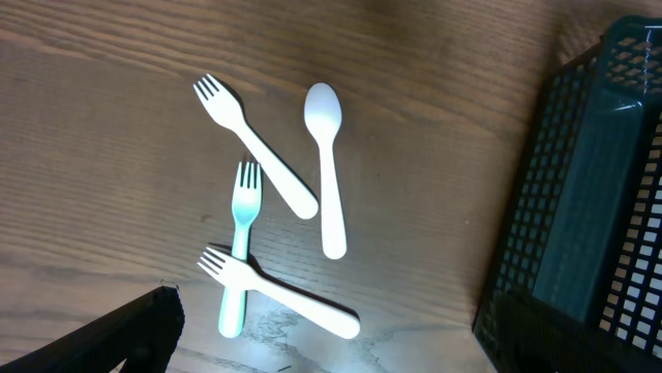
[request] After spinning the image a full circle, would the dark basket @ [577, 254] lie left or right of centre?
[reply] right
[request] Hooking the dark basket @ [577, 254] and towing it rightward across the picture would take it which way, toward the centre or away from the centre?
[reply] away from the centre
